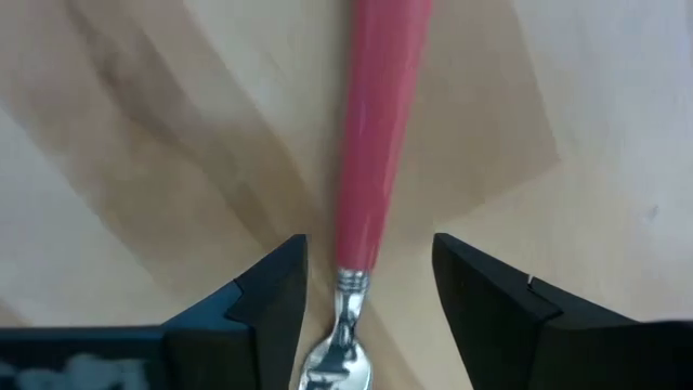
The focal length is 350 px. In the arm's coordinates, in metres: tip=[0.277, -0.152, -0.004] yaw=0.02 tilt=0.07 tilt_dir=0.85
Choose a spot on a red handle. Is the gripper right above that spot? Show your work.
Red handle: at (391, 23)
Spot straight below the gripper: (377, 248)
Error right in the image ≈ 0.001 m
Error up in the image ≈ 0.065 m
Image right, in the arm's axes = (cos(yaw), sin(yaw)) = (cos(0.02), sin(0.02)) = (1.000, 0.020)
Image up, in the arm's axes = (-sin(yaw), cos(yaw)) = (-0.020, 1.000)
Move = error right · image right + error up · image up = 0.001 · (1.000, 0.020) + 0.065 · (-0.020, 1.000) = (0.000, 0.065) m
New position = tip + move = (0.277, -0.152) + (0.000, 0.065) = (0.277, -0.087) m
Distance to move = √(0.000² + 0.065²) = 0.065 m
Lined up (within 0.02 m)? 0.065 ≥ 0.02, so no
